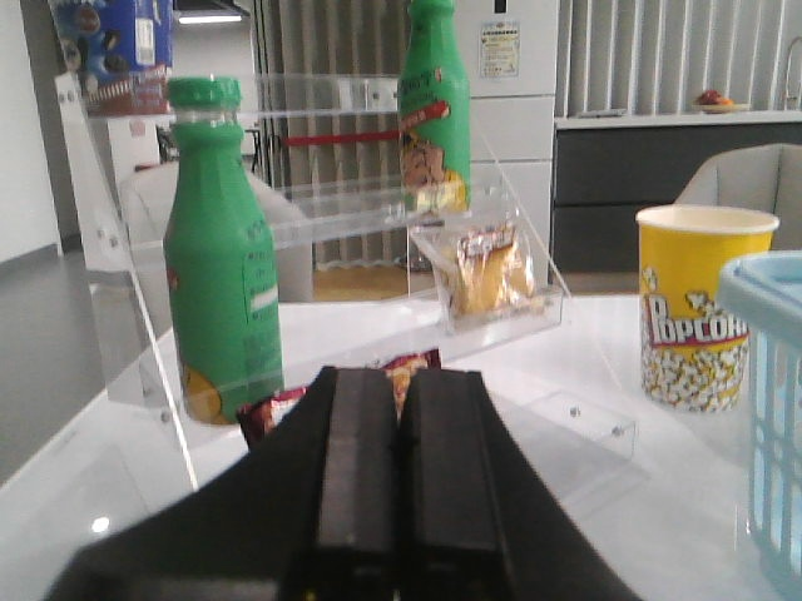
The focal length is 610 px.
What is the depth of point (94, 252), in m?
0.480
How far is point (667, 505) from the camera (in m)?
0.457
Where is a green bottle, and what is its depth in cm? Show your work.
Pixel: (218, 238)
Edge pixels: (166, 254), (272, 242)
Span in pixels = sqrt((272 - 166)**2 + (254 - 242)**2) = 107 px
True span ~ 6.2 cm
Distance from the camera = focal length * true span / span in pixels = 610 * 6.2 / 107 = 35.3 cm
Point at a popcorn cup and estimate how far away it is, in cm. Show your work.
Pixel: (692, 341)
Edge pixels: (708, 207), (708, 411)
Span in pixels = 411 - 207 = 204 px
True span ~ 20.0 cm
Distance from the camera = focal length * true span / span in pixels = 610 * 20.0 / 204 = 59.8 cm
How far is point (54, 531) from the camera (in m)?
0.451
